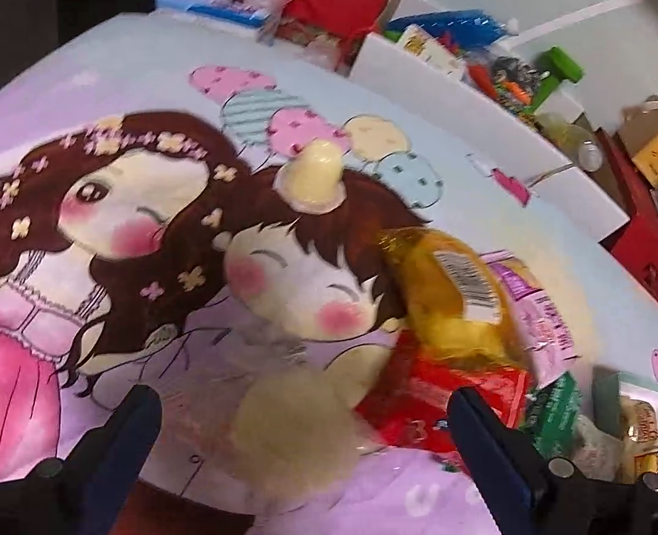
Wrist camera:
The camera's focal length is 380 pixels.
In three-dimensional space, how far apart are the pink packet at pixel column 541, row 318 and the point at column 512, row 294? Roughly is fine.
approx. 1 inch
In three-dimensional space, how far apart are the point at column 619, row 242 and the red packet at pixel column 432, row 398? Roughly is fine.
approx. 19 inches
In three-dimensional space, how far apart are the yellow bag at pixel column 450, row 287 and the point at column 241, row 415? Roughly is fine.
approx. 5 inches
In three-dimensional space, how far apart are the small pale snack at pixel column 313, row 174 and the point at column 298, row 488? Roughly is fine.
approx. 7 inches
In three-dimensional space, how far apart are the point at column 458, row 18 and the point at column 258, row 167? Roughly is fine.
approx. 19 inches
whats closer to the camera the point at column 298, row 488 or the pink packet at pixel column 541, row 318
the point at column 298, row 488
